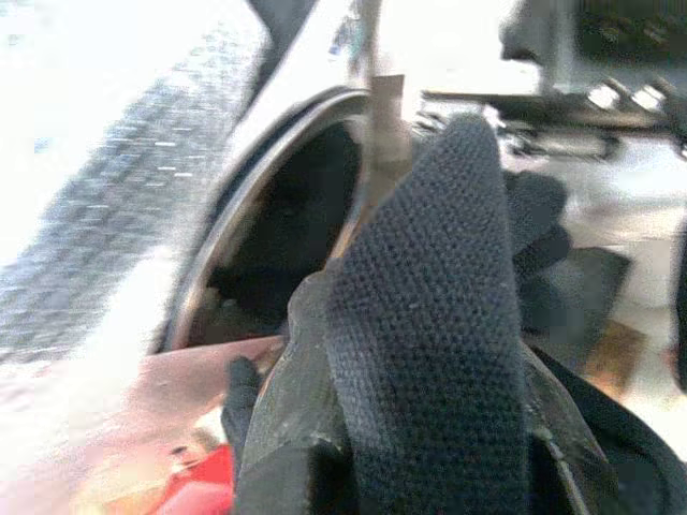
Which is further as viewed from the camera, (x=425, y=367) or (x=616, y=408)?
(x=616, y=408)

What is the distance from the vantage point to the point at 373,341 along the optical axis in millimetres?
55

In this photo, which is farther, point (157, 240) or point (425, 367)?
point (157, 240)

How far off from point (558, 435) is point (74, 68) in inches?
6.65

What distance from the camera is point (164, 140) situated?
178 millimetres

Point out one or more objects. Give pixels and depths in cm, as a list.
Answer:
- dark knitted garment [429, 321]: 5.4 cm

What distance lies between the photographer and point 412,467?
0.054 metres

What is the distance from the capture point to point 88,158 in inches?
6.04

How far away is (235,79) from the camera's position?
211 mm

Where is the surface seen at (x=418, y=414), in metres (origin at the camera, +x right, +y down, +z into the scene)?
(0.009, 0.019, 0.054)

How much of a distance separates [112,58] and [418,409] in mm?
158

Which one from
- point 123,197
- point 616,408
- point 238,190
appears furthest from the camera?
point 238,190

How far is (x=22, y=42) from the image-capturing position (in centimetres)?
12.9

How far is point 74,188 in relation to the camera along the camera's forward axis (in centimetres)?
15.3

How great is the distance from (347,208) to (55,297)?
500 millimetres

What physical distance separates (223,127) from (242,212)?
0.712ft

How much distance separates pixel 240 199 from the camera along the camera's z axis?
415 millimetres

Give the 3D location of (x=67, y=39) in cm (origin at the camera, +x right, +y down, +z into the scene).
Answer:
(-8.9, -7.0, 13.8)
